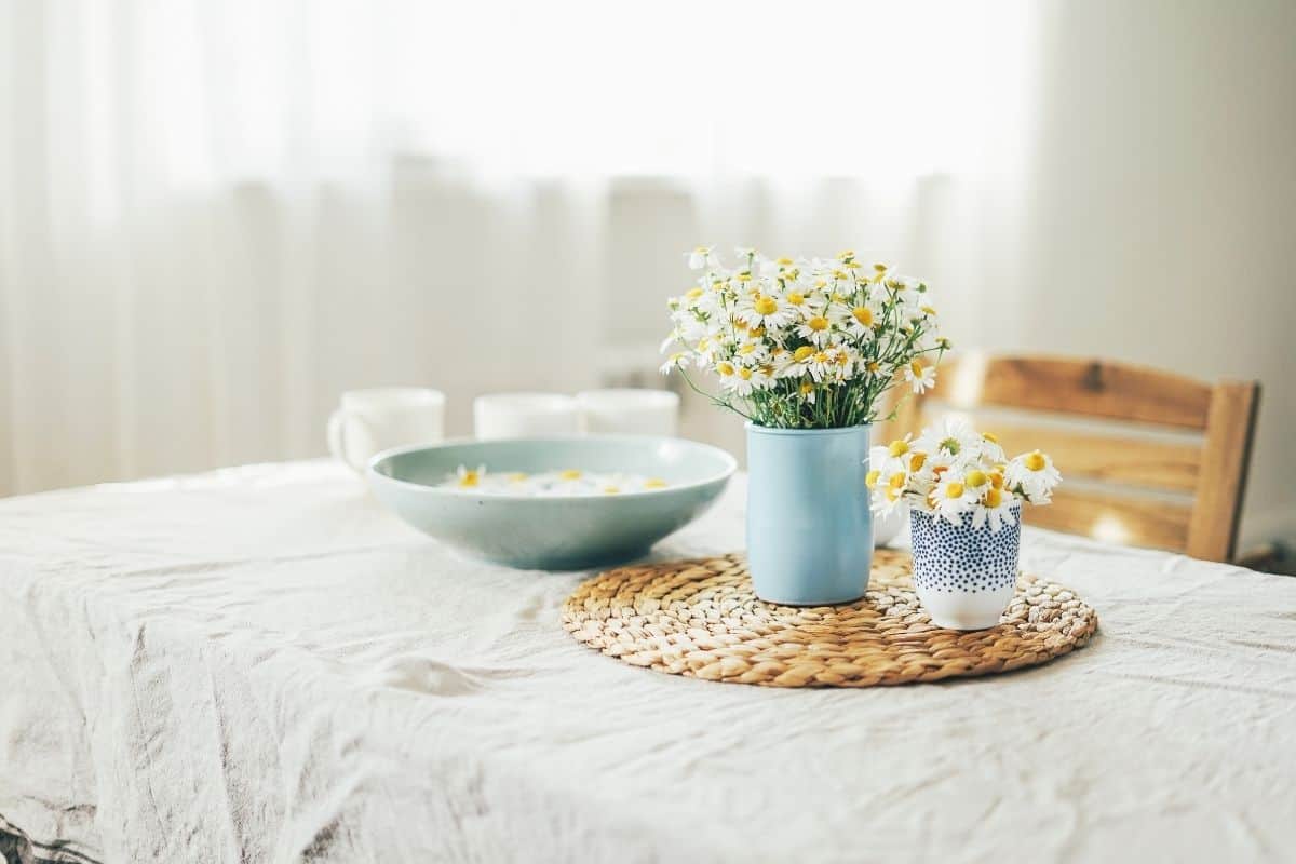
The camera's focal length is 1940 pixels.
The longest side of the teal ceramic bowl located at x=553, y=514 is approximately 0.3 metres.
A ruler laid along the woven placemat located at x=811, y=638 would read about 0.4 metres.
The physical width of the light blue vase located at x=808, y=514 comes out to 0.1 metres.
